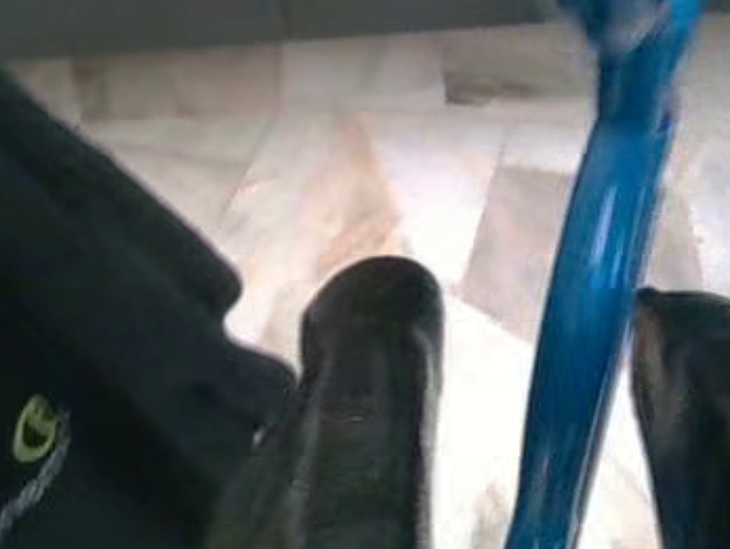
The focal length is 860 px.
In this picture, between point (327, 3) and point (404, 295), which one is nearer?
point (404, 295)

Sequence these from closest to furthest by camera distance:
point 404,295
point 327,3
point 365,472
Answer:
point 365,472, point 404,295, point 327,3

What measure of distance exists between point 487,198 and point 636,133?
0.943 metres

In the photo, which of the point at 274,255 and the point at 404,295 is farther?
the point at 274,255

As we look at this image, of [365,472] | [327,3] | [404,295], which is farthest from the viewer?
[327,3]

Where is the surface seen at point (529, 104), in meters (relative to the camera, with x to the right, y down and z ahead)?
(0.218, -0.226, 1.102)

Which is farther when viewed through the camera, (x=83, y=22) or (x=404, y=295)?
(x=83, y=22)

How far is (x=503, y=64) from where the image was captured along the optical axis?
3.758 feet

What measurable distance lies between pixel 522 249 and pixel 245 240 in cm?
33.3

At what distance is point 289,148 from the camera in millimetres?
1117

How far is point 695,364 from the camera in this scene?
0.079 m

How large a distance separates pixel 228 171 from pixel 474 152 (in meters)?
0.315

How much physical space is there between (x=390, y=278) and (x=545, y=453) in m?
0.031

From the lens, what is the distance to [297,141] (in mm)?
1120

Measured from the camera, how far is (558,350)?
10.0cm

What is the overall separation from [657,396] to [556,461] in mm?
21

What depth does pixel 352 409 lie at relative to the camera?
0.226 feet

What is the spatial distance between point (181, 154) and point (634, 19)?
109.2cm

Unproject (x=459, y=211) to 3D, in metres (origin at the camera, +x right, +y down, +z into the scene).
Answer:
(0.116, -0.077, 1.025)

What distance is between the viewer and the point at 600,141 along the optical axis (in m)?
0.099

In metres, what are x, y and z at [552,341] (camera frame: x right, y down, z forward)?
(0.023, 0.008, 0.102)

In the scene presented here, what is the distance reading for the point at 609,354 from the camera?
0.098 m

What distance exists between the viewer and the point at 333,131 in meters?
1.123
